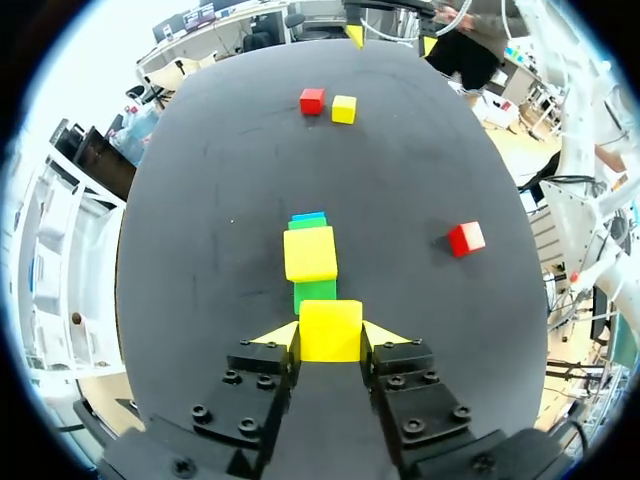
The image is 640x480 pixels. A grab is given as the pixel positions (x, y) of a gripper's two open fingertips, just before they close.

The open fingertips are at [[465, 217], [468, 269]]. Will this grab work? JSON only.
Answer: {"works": true}

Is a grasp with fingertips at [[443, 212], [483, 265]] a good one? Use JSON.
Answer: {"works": true}

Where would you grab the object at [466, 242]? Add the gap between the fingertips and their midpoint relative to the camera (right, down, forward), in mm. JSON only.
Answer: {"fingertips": [[438, 227], [484, 248]], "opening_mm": 72, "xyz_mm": [158, -7, 214]}

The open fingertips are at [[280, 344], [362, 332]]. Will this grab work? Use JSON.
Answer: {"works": false, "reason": "misses"}

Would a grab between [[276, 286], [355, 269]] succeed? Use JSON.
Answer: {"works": true}

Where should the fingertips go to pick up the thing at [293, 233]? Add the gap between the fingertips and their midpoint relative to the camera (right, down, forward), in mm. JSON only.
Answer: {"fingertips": [[279, 267], [348, 258]], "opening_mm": 53, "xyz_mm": [-12, 14, 155]}

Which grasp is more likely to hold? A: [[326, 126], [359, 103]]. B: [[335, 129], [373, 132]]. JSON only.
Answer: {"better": "A", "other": "misses"}

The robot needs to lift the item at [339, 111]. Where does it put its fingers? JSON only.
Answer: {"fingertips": [[325, 112], [361, 115]]}

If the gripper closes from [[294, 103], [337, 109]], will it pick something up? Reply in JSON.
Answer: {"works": false, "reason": "blocked"}

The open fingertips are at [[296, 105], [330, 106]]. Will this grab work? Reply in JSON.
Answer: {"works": true}

